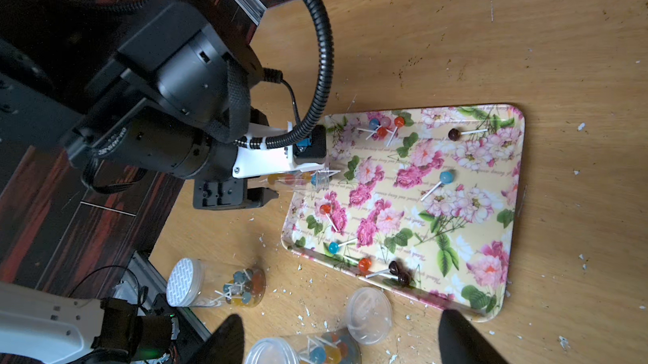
1. If the image were rotated by two quarter turns, would the floral tray at [447, 235] sit on the right or left?
left
2. With the camera's leftward direction counted as positive, is the sideways correction the gripper needs to line up with the translucent lid at [185, 278] negative or positive?
positive
